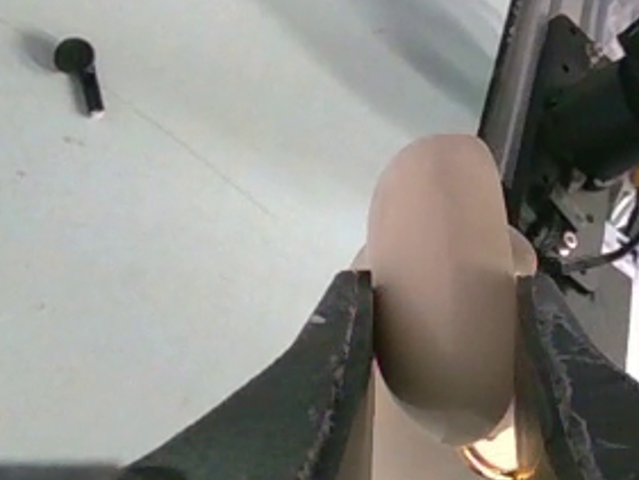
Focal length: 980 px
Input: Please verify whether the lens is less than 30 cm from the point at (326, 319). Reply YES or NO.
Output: YES.
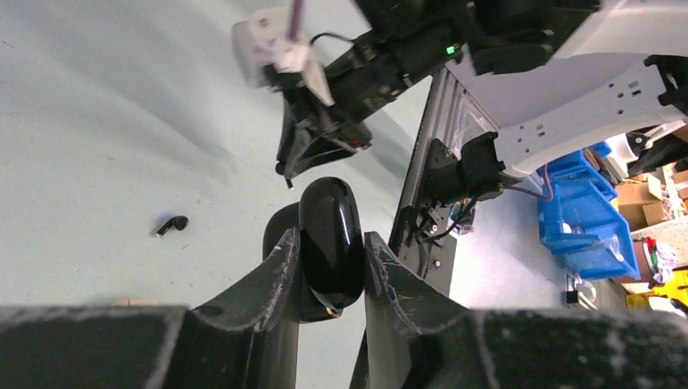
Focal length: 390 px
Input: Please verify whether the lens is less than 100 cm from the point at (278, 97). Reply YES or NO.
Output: YES.
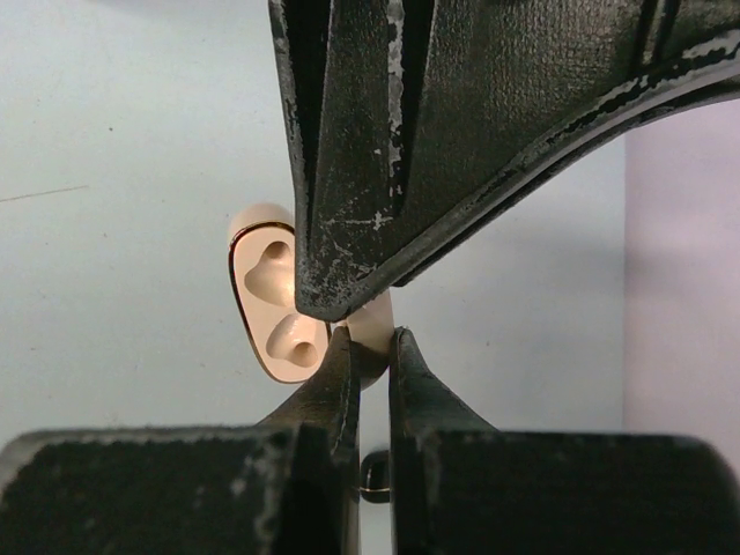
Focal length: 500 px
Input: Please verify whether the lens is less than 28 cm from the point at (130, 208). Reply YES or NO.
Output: NO.
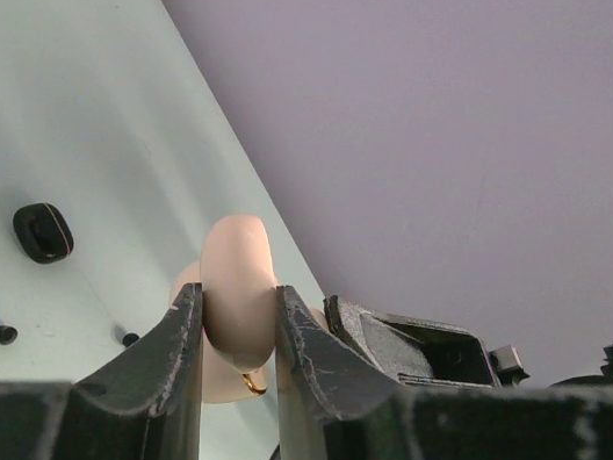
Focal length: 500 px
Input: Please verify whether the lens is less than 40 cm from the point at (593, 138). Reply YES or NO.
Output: NO.
